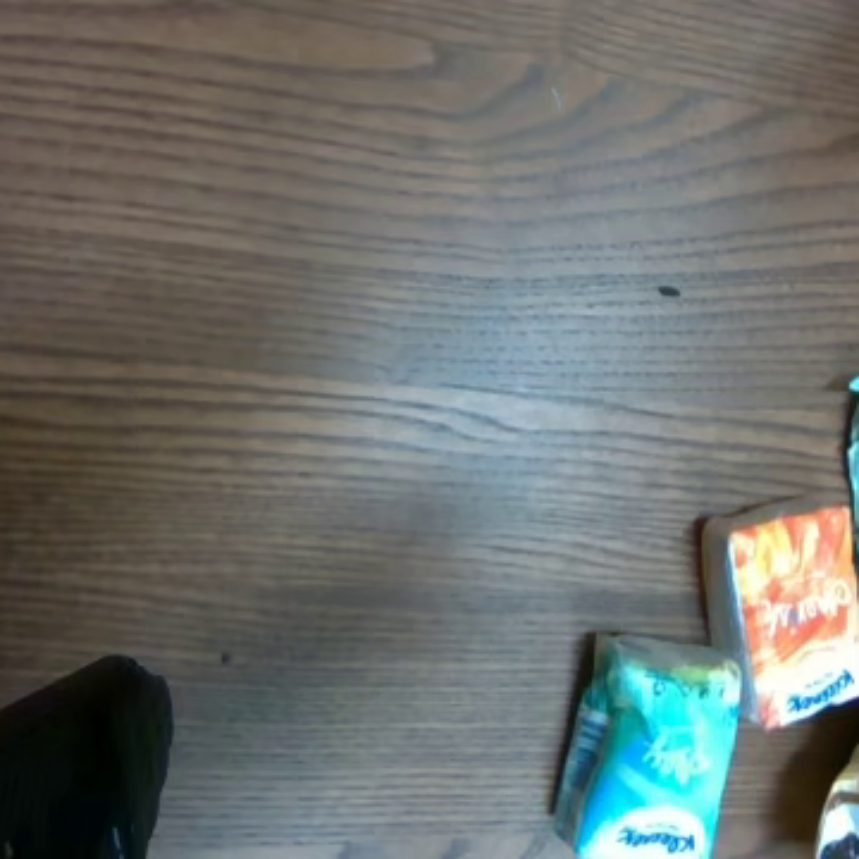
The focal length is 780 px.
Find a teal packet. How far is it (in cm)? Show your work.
Location: (657, 717)
Opposite edges: (572, 737), (726, 770)
Apparent size = √((726 − 572)² + (770 − 737)²) = 157 px
Actual size ≈ 5.4 cm
Distance = focal length × actual size ÷ apparent size = 780 × 5.4 ÷ 157 = 26.8 cm
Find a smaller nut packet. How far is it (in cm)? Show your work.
Location: (779, 571)
Opposite edges: (709, 625), (858, 602)
Apparent size = √((858 − 709)² + (625 − 602)²) = 151 px
Actual size ≈ 5.5 cm
Distance = focal length × actual size ÷ apparent size = 780 × 5.5 ÷ 151 = 28.4 cm
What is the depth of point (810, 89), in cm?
30.8
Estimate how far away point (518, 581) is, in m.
0.28
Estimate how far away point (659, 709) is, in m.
0.26
